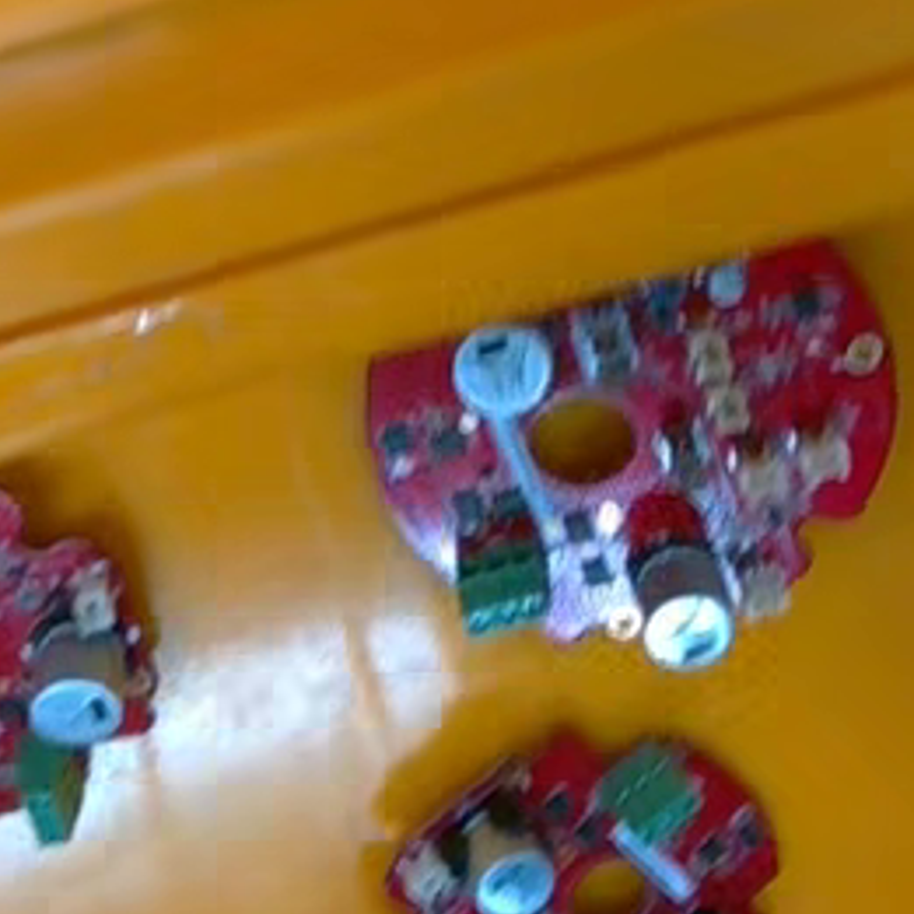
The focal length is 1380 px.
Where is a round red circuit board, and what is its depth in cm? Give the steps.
Position in the image: (719, 418)
Endpoints: (417, 545), (895, 410)
Apparent size = sqrt((895 - 417)^2 + (545 - 410)^2) = 497 px
Actual size: about 8.8 cm
Depth = focal length * actual size / apparent size = 1380 * 8.8 / 497 = 24.4 cm
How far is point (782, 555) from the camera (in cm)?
25.3
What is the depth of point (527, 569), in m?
0.25
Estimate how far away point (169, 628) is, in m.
0.26
